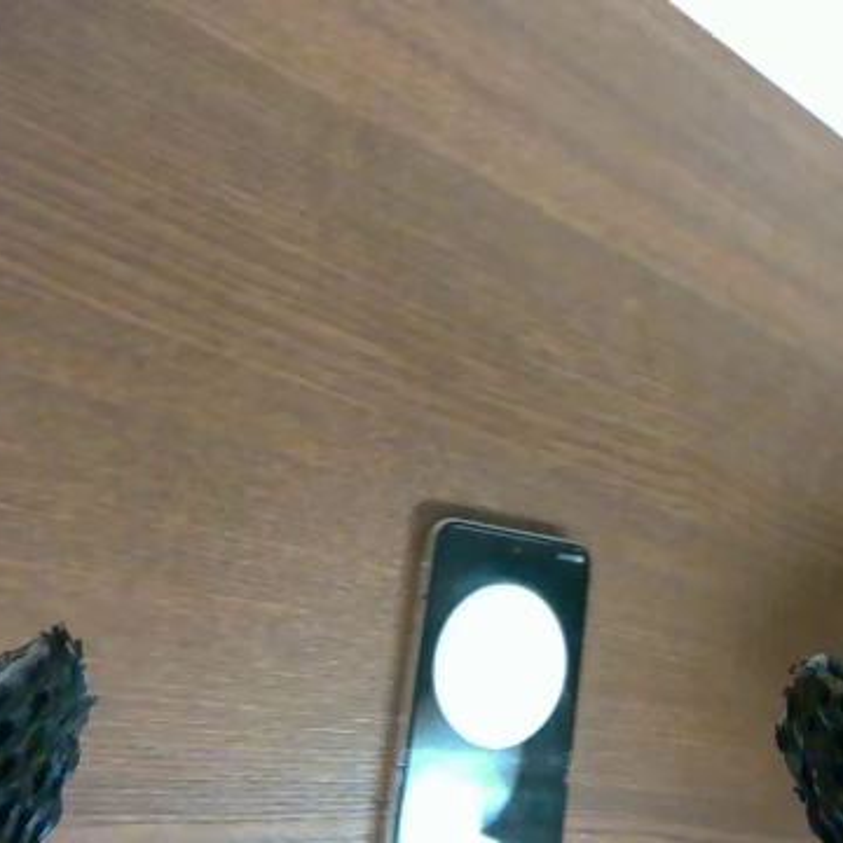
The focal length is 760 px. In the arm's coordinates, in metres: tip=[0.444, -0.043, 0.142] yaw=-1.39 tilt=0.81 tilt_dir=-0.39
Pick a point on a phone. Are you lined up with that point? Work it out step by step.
Phone: pixel (492, 670)
Where the gripper would land, going straight down: (189, 622)
Error right in the picture: about 0.104 m
Error up in the picture: about -0.018 m
Picture right, in the arm's axes = (cos(yaw), sin(yaw)) = (cos(-1.39), sin(-1.39)) = (0.180, -0.984)
Picture up, in the arm's axes = (-sin(yaw), cos(yaw)) = (0.984, 0.180)
Move = error right * picture right + error up * picture up = 0.104 * (0.180, -0.984) + (-0.018) * (0.984, 0.180) = (0.001, -0.106) m
New position = tip + move = (0.444, -0.043) + (0.001, -0.106) = (0.445, -0.149) m
Distance to move = sqrt(0.001^2 + (-0.106)^2) = 0.106 m
Lined up (within 0.02 m)? 0.106 >= 0.02, so no
